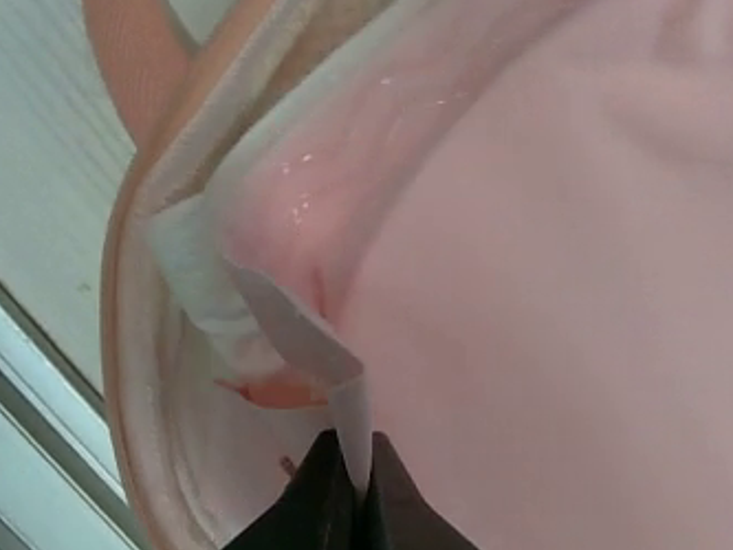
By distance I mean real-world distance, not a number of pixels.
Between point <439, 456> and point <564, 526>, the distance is 0.04 meters.
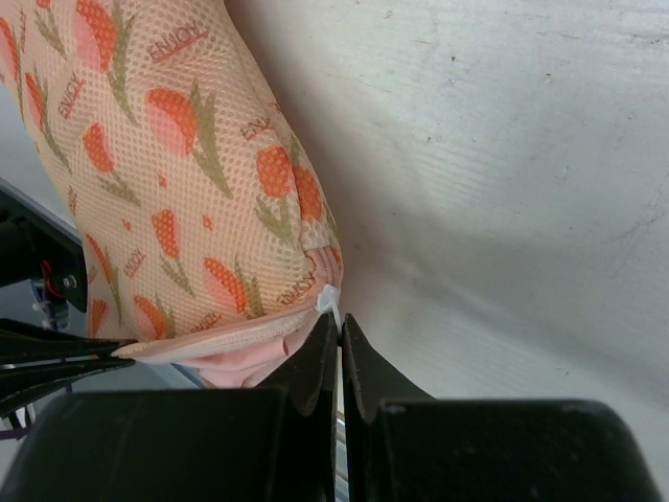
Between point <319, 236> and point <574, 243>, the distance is 0.09 meters.
